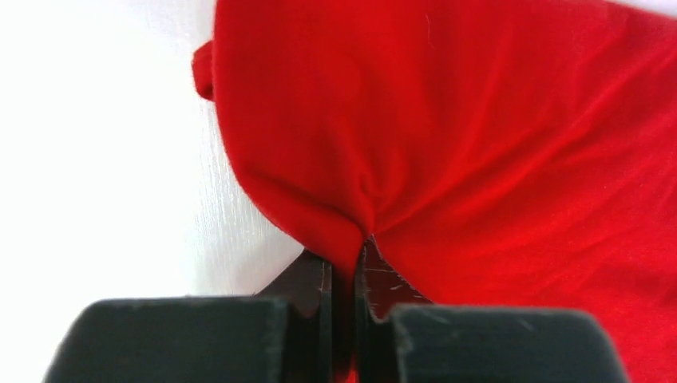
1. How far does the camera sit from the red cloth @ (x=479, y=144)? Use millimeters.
Approximately 132 mm
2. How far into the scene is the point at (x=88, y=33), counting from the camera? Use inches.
Approximately 4 in
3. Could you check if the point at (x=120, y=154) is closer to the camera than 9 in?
Yes
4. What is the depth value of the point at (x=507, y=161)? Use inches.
Approximately 5 in
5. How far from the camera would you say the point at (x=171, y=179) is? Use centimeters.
Approximately 13 cm
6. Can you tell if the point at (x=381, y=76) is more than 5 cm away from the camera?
Yes
